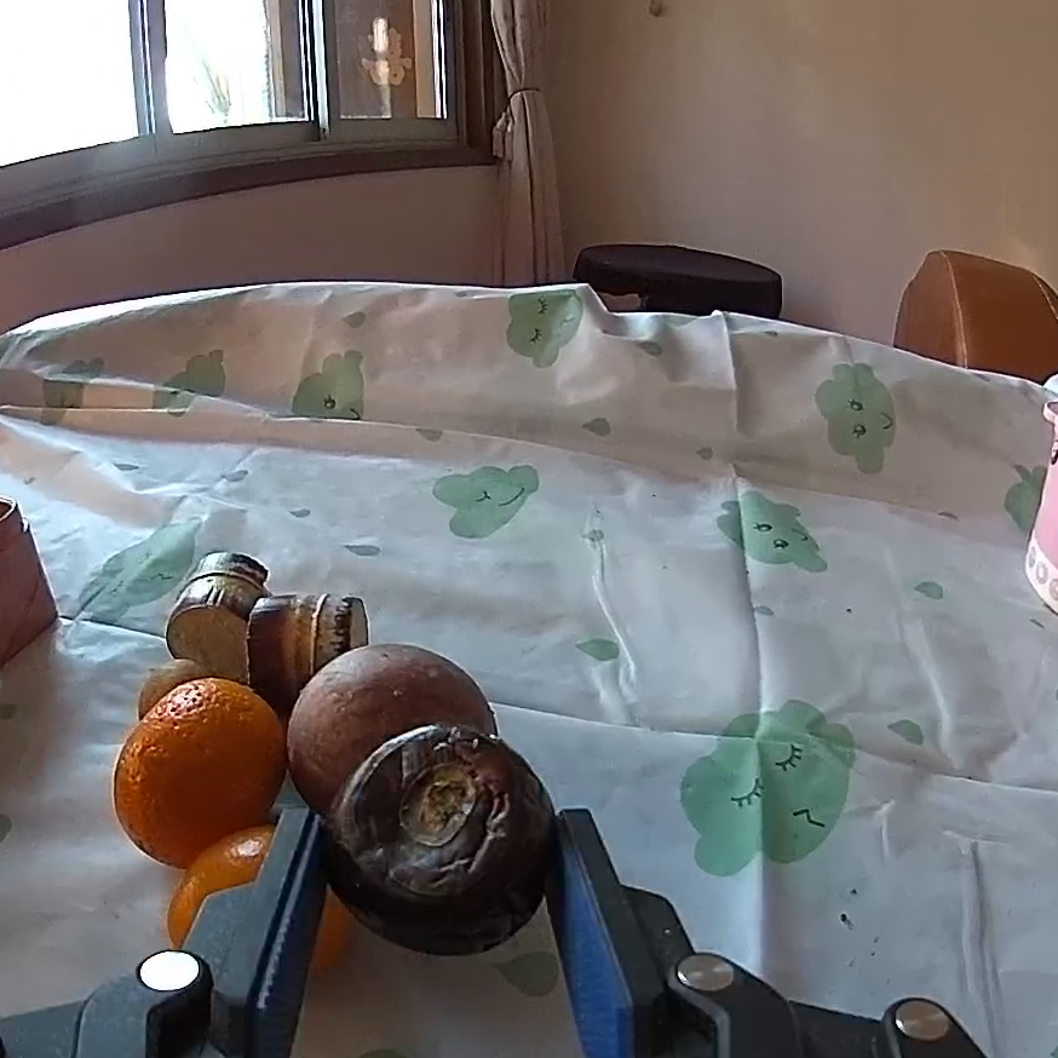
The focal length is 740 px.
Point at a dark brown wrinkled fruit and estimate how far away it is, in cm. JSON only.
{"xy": [444, 822], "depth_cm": 10.8}
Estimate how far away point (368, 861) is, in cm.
10.7
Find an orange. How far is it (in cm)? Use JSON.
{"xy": [202, 768], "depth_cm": 15.5}
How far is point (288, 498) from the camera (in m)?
0.329
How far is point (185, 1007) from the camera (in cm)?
7.0
